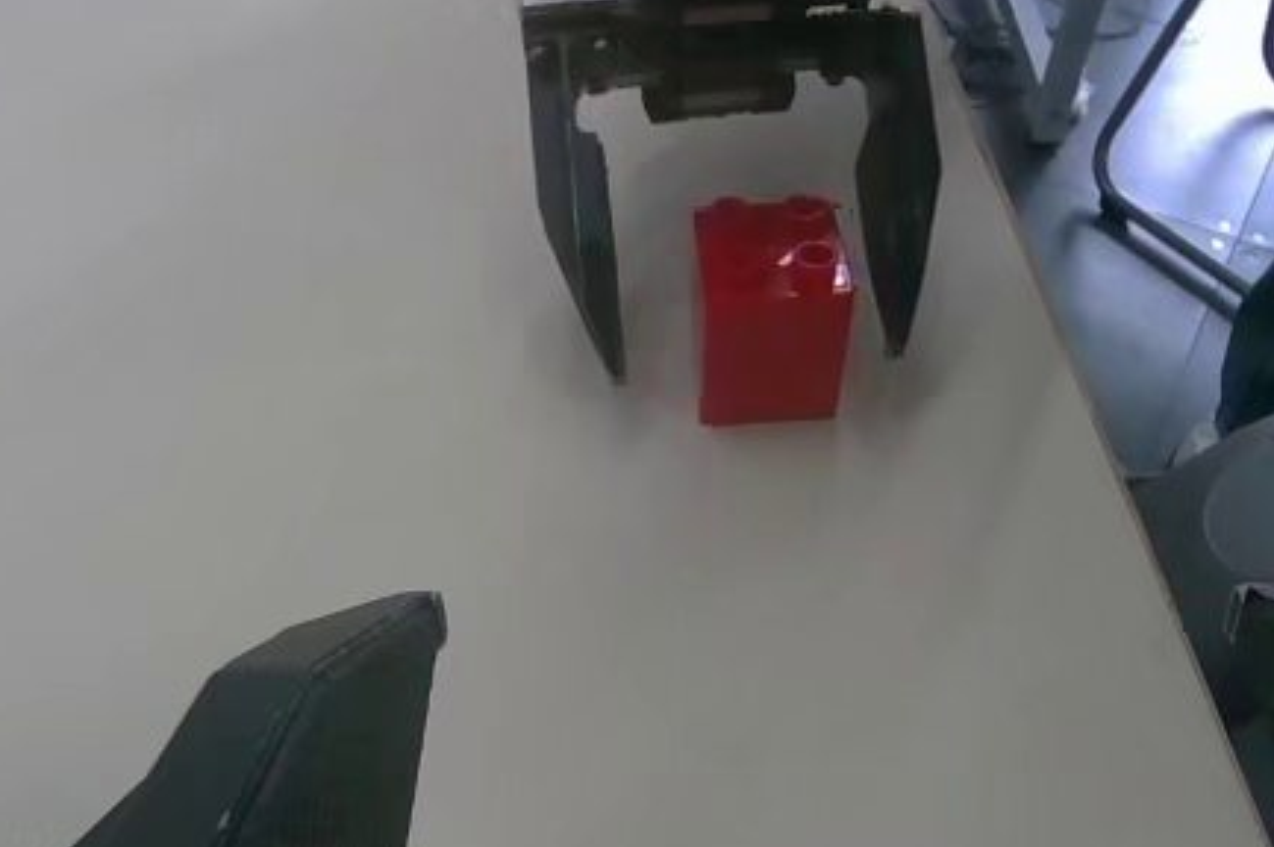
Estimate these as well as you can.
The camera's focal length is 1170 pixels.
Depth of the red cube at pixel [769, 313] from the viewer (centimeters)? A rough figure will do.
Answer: 24 cm
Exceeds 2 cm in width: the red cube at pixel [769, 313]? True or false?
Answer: true
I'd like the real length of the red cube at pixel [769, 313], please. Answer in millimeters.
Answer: 47 mm
